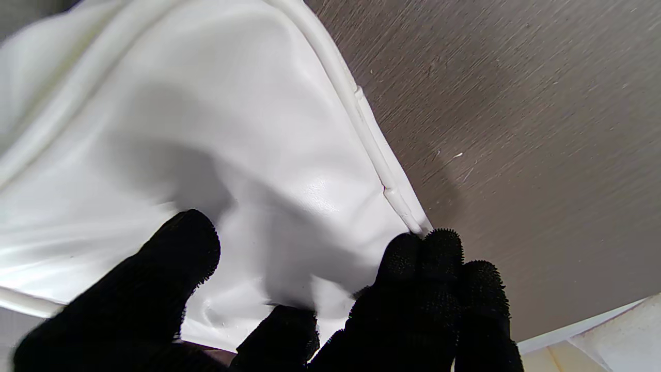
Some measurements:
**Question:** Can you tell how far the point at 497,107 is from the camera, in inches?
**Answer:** 5.1

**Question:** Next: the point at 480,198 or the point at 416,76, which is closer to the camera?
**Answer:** point at 416,76

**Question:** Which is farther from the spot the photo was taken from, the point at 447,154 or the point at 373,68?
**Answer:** point at 447,154

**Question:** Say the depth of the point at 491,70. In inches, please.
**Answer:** 4.7

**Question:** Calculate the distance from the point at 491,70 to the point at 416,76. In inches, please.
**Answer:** 1.2

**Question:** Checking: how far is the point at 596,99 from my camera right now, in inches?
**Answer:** 5.0

